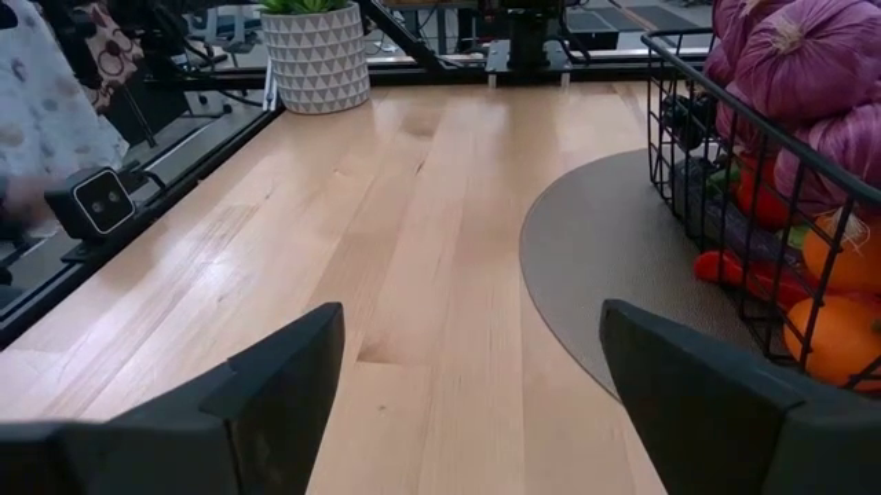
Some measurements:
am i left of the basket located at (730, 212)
yes

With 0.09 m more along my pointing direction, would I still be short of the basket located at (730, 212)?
yes

